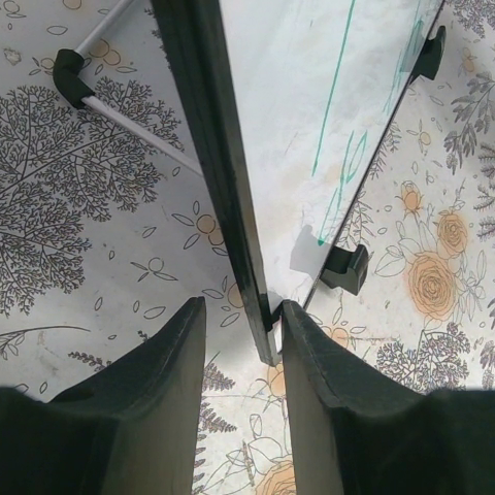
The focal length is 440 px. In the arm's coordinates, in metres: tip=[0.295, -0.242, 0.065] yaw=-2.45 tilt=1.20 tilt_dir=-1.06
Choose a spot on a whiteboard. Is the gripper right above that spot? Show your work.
Whiteboard: at (324, 54)
Spot straight below the gripper: (245, 307)
Error right in the picture ≈ -0.018 m (as if seen from straight overhead; perspective puts the point's pixel right of the landing spot)
Error up in the picture ≈ 0.036 m
Picture right, in the arm's axes = (cos(yaw), sin(yaw)) = (cos(-2.45), sin(-2.45)) = (-0.770, -0.638)
Picture up, in the arm's axes = (-sin(yaw), cos(yaw)) = (0.638, -0.770)
Move = error right · picture right + error up · picture up = -0.018 · (-0.770, -0.638) + 0.036 · (0.638, -0.770) = (0.037, -0.016) m
Target = tip + move = (0.295, -0.242) + (0.037, -0.016) = (0.332, -0.258) m
Distance to move = √(0.037² + (-0.016)²) = 0.040 m
Lined up (within 0.02 m)? 0.040 ≥ 0.02, so no
